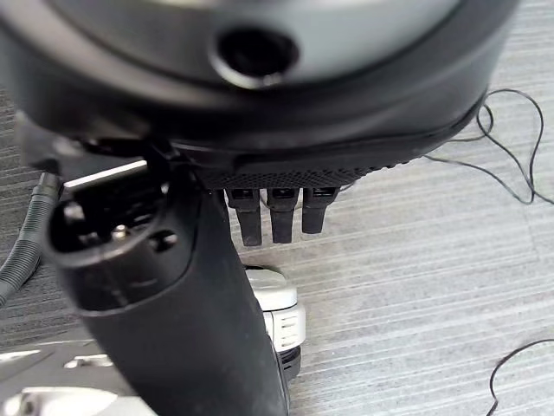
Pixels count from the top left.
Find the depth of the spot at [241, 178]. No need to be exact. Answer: Maybe 7 cm.
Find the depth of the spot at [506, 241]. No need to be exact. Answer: Maybe 58 cm.
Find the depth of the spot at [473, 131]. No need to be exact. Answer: Maybe 61 cm.
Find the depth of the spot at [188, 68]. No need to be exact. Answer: Maybe 4 cm.
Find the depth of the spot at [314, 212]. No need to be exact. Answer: Maybe 14 cm.
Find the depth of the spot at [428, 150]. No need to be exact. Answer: Maybe 7 cm.
